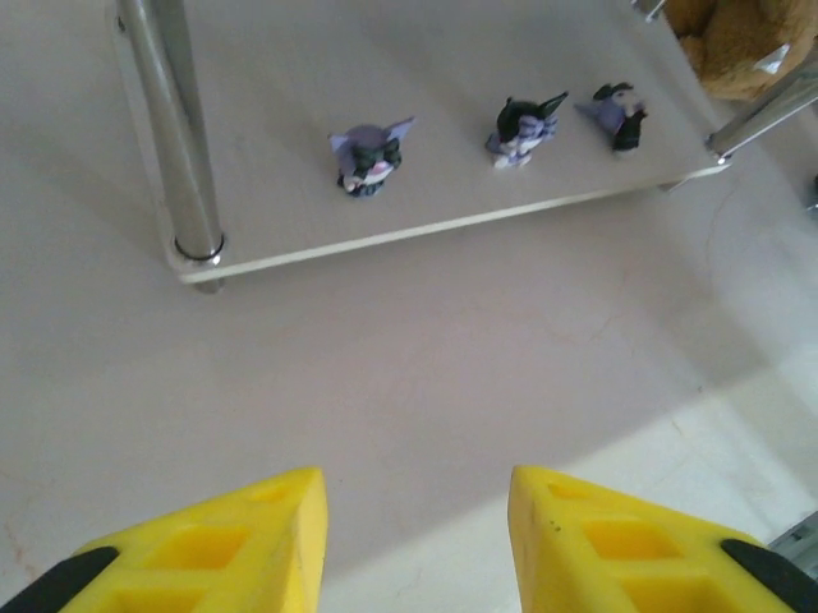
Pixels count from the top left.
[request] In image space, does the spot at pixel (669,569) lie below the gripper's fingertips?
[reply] Yes.
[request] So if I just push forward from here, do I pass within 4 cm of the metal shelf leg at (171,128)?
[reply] No.
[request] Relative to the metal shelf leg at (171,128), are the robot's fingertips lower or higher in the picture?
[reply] Lower.
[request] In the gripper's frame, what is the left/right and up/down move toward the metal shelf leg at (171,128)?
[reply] 8.8 cm left and 5.2 cm up.
